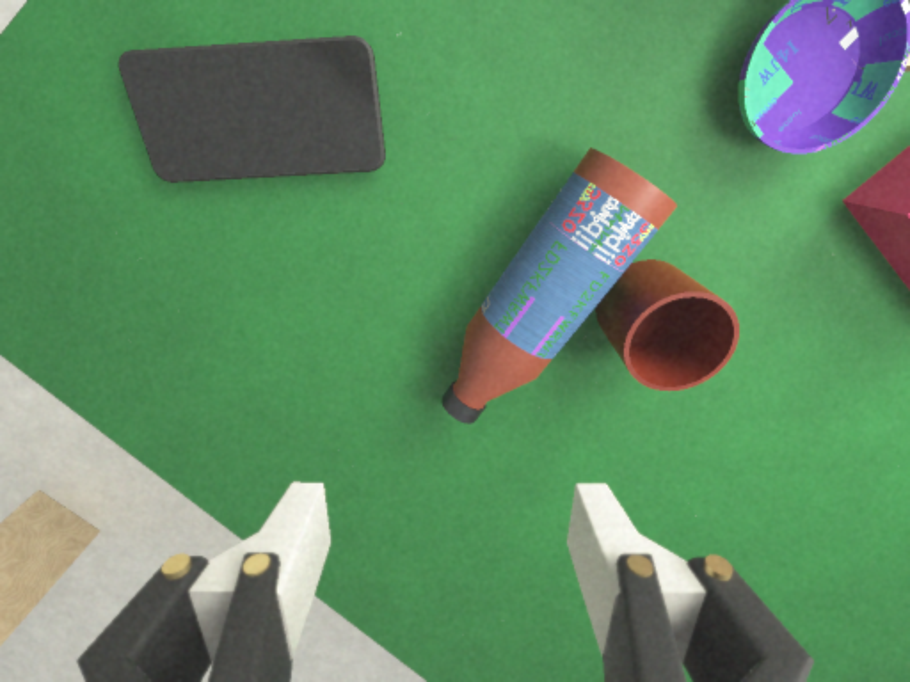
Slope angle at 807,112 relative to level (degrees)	1 degree
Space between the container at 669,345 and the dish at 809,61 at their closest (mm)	79 millimetres
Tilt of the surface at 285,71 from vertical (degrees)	90 degrees
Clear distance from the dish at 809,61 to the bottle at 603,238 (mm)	55 millimetres
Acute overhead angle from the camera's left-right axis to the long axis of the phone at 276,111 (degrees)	3 degrees
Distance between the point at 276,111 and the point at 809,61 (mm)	296 millimetres
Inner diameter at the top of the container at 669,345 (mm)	59 millimetres
